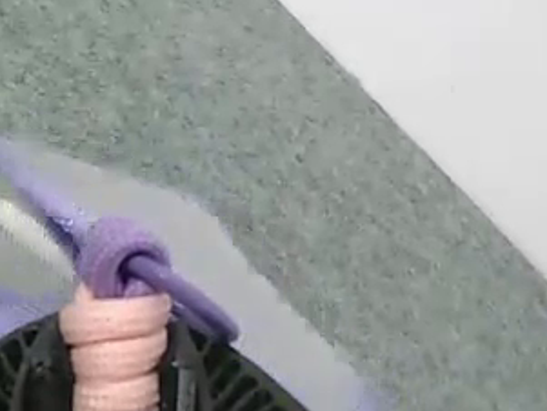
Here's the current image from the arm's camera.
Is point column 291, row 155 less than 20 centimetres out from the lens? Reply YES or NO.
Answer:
NO
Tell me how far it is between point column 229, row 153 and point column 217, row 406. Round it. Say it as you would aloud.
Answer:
thirty-three centimetres
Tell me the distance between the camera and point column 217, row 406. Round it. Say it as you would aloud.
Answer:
eleven centimetres
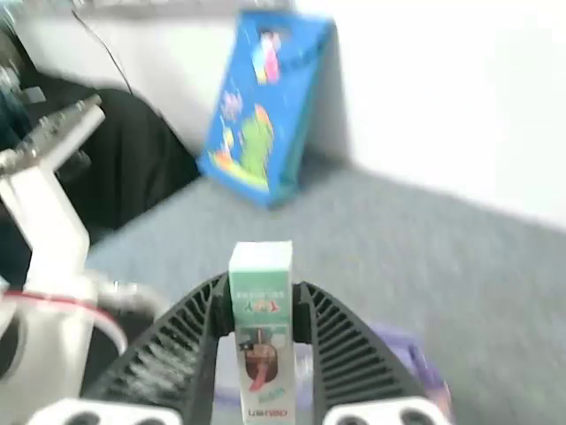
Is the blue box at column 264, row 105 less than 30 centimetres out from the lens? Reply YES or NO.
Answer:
NO
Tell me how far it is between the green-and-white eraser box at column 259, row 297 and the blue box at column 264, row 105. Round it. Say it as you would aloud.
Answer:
fifty-three centimetres
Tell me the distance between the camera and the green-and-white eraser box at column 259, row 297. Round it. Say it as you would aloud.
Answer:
twelve centimetres
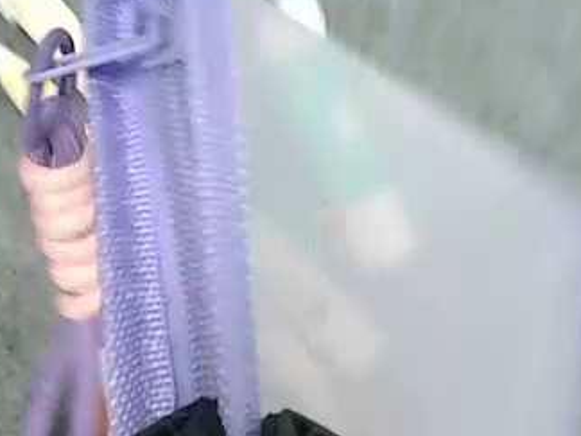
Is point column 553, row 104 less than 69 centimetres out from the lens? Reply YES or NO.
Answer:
YES
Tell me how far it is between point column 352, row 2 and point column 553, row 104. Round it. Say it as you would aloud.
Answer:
ten centimetres
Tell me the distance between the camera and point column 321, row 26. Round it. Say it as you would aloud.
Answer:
twenty-seven centimetres
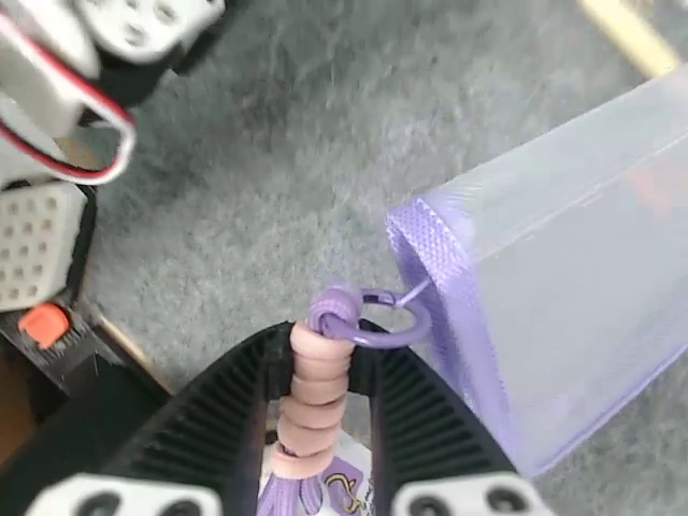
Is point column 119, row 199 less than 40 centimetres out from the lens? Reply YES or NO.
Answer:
YES
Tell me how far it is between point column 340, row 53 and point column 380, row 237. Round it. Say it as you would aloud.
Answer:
nine centimetres
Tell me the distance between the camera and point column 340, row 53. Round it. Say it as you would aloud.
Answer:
twenty-two centimetres
